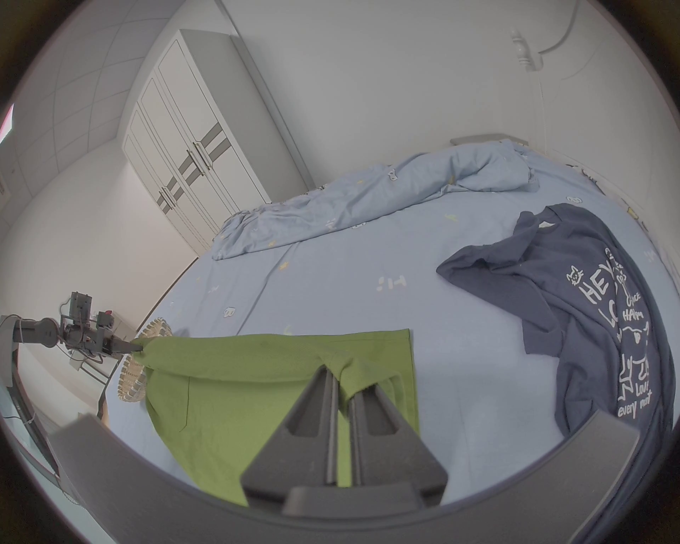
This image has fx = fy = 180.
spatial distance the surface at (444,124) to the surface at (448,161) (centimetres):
91.8
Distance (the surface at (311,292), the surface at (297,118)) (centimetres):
147.0
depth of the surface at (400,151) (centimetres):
115.3
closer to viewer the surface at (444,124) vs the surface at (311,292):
surface at (311,292)
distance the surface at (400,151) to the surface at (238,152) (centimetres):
111.1
